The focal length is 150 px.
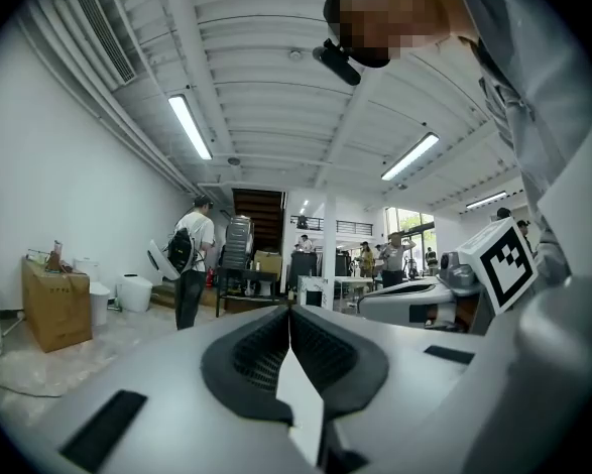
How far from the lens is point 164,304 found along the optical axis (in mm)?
2037

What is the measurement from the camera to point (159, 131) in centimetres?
162.5

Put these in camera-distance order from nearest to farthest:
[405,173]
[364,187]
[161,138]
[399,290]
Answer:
[399,290], [161,138], [405,173], [364,187]

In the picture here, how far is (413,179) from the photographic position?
2591 millimetres

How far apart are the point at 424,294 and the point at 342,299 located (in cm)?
331.5

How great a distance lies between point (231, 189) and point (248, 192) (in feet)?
1.413

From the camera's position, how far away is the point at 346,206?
5221 mm

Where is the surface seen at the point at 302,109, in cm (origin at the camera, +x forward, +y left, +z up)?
(156.1, -9.5, 159.7)

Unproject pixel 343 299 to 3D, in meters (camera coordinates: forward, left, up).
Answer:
(3.096, -1.024, -1.335)

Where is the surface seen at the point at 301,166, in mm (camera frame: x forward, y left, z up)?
(2817, -109, 1378)

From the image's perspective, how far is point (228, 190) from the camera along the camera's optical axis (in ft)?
11.202

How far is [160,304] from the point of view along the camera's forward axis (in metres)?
2.021

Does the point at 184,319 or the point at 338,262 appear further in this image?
the point at 338,262

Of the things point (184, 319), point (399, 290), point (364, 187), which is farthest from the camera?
point (364, 187)

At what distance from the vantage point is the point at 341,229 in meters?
5.067

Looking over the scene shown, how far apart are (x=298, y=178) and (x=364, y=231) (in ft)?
10.775

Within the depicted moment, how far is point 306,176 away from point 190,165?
8.432 ft

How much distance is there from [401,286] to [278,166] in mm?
3080

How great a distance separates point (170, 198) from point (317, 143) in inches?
130.37

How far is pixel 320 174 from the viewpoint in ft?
9.041

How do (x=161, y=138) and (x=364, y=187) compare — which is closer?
(x=161, y=138)

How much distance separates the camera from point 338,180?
125.93 inches

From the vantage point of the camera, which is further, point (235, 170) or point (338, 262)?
point (338, 262)
